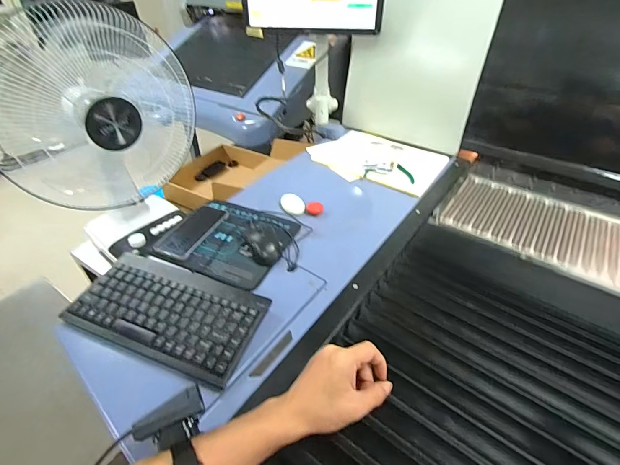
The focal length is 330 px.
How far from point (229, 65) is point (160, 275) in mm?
2082

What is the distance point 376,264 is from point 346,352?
27.4 centimetres

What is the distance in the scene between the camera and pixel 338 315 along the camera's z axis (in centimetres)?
54.7

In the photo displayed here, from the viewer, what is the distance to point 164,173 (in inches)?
40.61

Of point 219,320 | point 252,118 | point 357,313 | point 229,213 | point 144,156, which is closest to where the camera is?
point 219,320

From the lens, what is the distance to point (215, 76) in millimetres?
2151

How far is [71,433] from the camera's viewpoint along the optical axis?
67.6 cm

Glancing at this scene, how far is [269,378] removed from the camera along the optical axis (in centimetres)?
46.3

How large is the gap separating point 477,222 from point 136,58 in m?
0.929

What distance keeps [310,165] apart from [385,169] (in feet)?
0.659

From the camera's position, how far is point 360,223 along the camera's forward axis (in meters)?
0.759

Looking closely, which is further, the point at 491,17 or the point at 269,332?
the point at 491,17

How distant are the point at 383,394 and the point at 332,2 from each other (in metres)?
0.905

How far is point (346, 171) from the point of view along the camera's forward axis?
882 mm

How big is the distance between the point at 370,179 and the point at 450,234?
24.7 centimetres

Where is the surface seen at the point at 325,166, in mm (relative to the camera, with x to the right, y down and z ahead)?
(43, -182, 911)

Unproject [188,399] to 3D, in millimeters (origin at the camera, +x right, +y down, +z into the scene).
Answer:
(-131, 179, 360)

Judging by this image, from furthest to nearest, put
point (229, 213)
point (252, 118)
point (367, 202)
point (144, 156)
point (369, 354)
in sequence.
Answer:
point (252, 118), point (144, 156), point (367, 202), point (229, 213), point (369, 354)

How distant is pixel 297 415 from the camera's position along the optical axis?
0.355m

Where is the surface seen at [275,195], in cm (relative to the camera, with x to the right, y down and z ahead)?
(-8.5, -9.0, 81.4)

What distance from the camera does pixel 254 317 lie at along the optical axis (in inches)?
19.83

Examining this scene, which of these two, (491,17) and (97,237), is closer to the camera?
(491,17)

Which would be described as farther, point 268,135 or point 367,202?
point 268,135
